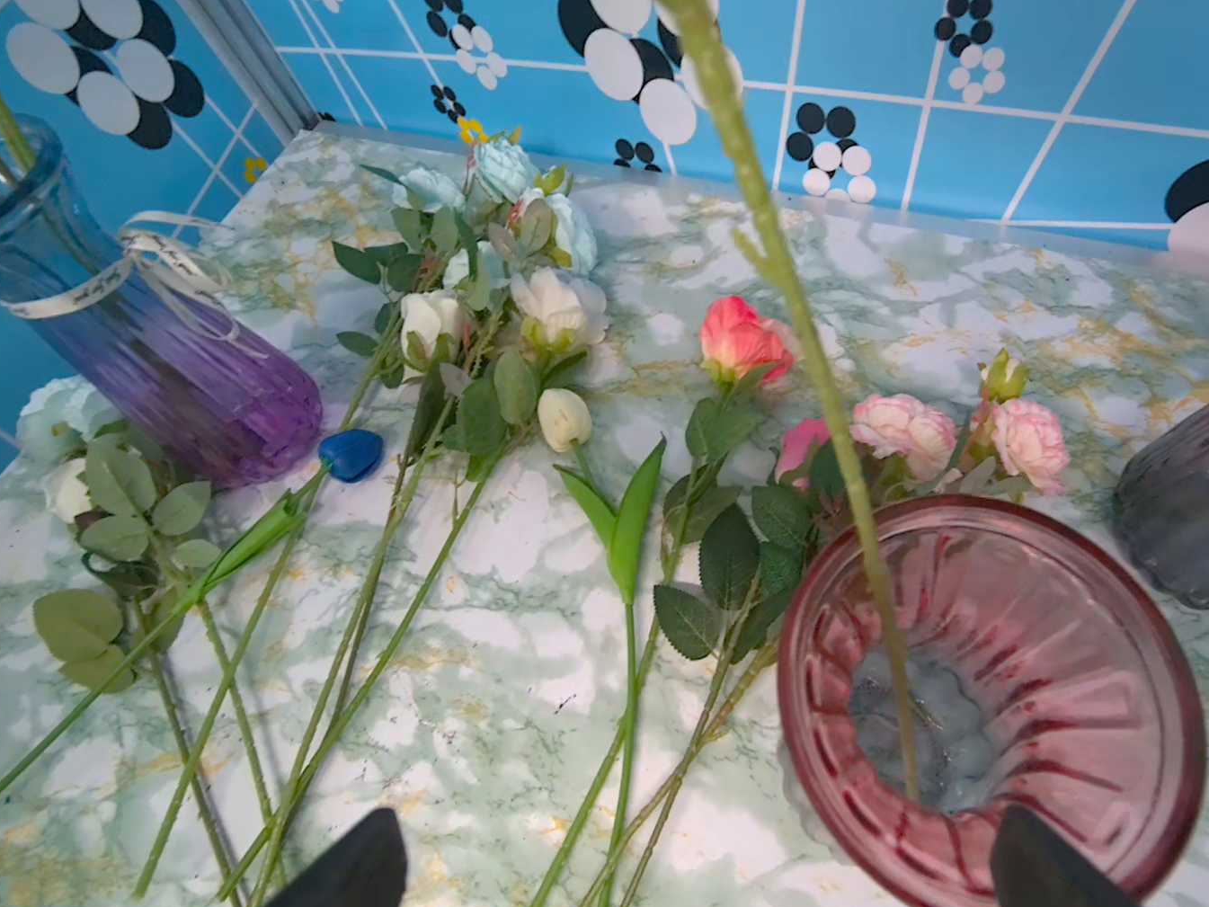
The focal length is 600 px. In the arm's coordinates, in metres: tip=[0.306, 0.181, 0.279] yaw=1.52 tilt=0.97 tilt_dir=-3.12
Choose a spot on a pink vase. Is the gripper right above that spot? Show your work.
Pink vase: pixel (1092, 642)
Going straight down, the gripper lands at: (732, 853)
Offset right in the picture ~ 0.102 m
Offset up in the picture ~ 0.046 m
Picture right, in the arm's axes = (cos(yaw), sin(yaw)) = (cos(1.52), sin(1.52)) = (0.051, 0.999)
Picture up, in the arm's axes = (-sin(yaw), cos(yaw)) = (-0.999, 0.051)
Move = offset right * picture right + offset up * picture up = 0.102 * (0.051, 0.999) + 0.046 * (-0.999, 0.051) = (-0.041, 0.104) m
Target = tip + move = (0.306, 0.181) + (-0.041, 0.104) = (0.265, 0.285) m
Distance to move = sqrt((-0.041)**2 + 0.104**2) = 0.112 m
Lined up (within 0.02 m)? 0.112 >= 0.02, so no
